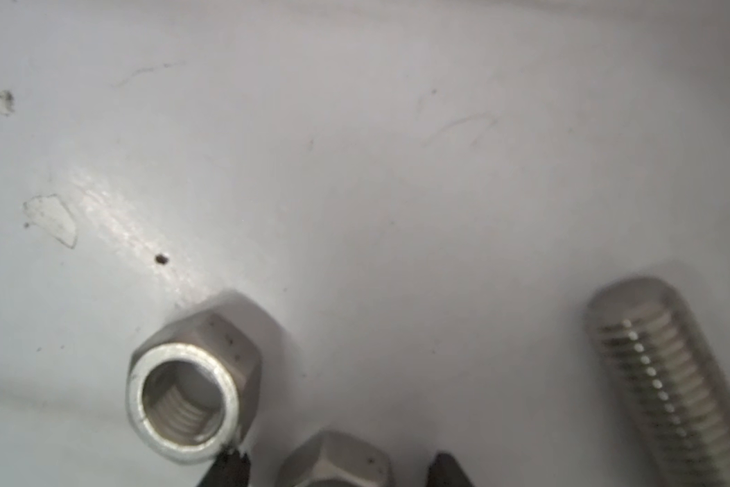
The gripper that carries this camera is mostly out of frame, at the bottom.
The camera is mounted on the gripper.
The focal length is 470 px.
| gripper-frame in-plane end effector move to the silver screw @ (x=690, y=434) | 6 cm right and 3 cm up |
